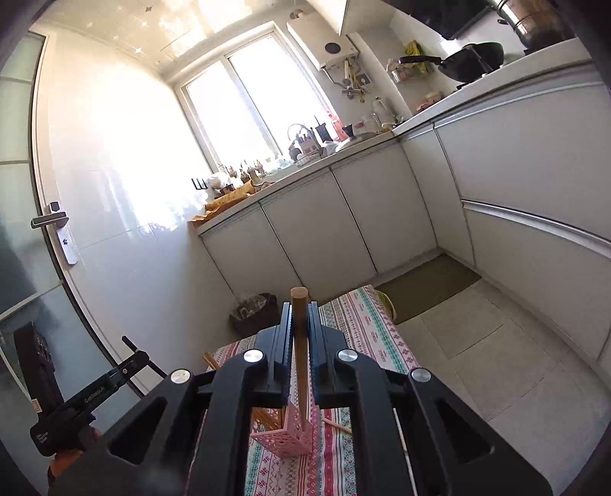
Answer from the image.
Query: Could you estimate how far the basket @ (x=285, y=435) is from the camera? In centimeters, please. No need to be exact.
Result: It's 28 cm away.
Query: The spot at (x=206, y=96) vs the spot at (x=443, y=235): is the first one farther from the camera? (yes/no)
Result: Yes.
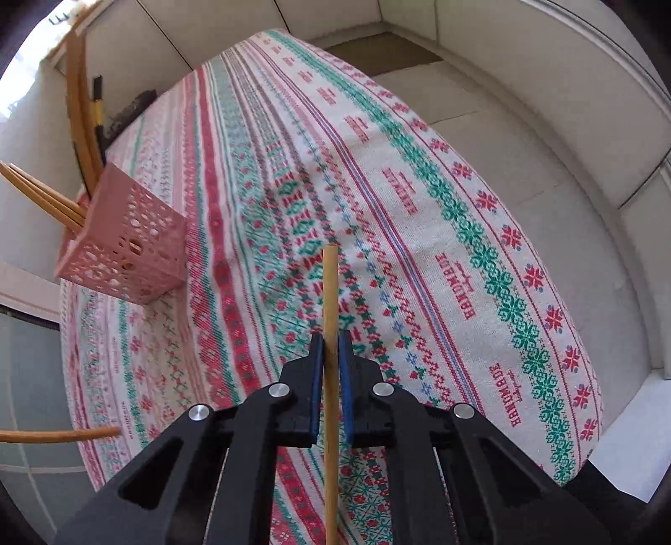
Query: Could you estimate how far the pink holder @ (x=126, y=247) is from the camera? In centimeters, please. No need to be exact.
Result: It's 13 cm away.
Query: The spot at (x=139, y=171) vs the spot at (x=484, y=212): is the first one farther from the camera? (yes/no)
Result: Yes.
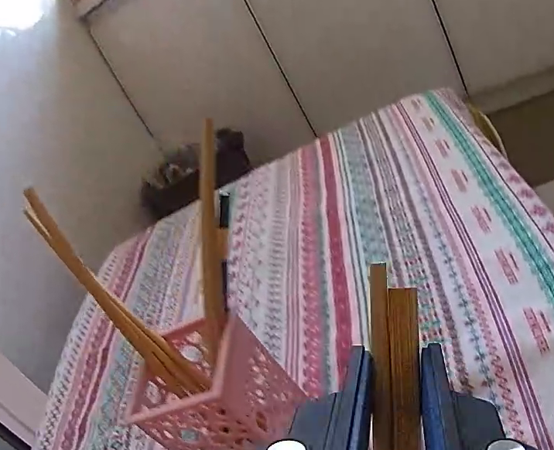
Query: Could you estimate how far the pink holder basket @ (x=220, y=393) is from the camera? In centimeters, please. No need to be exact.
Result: It's 23 cm away.
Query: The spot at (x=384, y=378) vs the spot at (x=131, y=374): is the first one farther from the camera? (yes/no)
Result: No.
